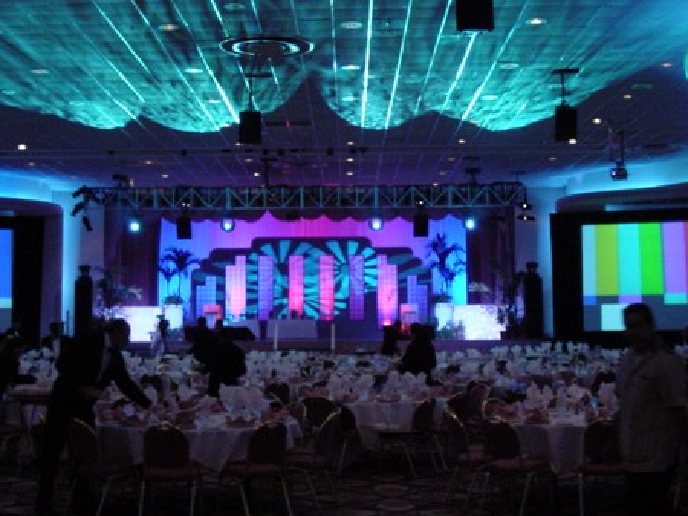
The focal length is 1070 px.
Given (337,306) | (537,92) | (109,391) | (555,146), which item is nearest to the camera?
(109,391)

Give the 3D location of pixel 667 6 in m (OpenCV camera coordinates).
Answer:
(3.20, -2.48, 10.65)

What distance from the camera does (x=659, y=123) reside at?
16.9 m

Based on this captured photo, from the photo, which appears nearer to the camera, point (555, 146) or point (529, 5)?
point (529, 5)

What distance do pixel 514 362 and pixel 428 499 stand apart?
670cm

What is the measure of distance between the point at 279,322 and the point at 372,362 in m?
11.1

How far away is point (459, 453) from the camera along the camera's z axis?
8413mm

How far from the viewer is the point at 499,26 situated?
11.2 meters

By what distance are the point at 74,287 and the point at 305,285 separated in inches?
228

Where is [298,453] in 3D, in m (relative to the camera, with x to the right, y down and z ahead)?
(-0.35, 1.52, 8.45)

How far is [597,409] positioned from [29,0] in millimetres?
6343

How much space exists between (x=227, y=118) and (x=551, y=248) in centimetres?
1156

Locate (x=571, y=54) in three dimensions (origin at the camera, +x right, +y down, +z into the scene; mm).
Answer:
(2628, -2355, 12436)

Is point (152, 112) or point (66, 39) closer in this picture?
point (66, 39)

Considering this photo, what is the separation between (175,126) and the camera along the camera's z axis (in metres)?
16.6

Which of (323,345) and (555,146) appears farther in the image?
(323,345)

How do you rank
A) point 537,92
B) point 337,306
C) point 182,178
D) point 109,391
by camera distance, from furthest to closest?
point 337,306 > point 182,178 > point 537,92 > point 109,391

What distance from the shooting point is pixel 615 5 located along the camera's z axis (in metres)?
10.6

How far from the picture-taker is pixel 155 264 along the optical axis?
26392mm

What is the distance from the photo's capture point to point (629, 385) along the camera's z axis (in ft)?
18.3

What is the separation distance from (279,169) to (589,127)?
685 cm

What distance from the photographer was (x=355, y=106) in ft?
49.8

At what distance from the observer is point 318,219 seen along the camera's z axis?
90.6 feet
